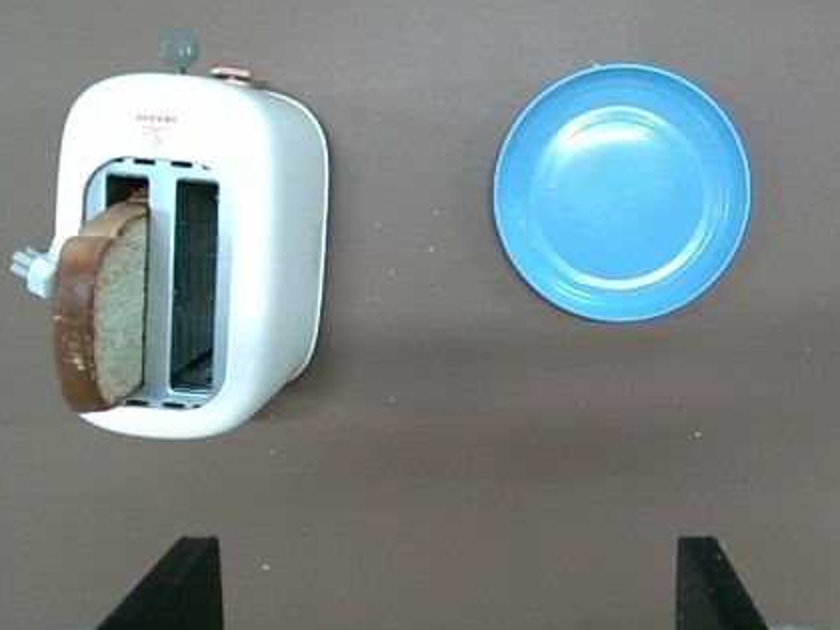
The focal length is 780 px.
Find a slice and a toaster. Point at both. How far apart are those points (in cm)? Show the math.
Slice: at (101, 281), depth ≈ 39.6 cm
Toaster: at (229, 161), depth ≈ 45.4 cm
Gap in the image plane ≈ 8.3 cm
Depth gap = 45.4 - 39.6 = 5.8 cm
Total distance = √(gap in the image plane² + depth gap²) = √(8.3² + 5.8²) = 10.1 cm
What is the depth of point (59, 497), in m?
0.640
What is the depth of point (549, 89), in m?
0.584
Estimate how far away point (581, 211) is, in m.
0.615
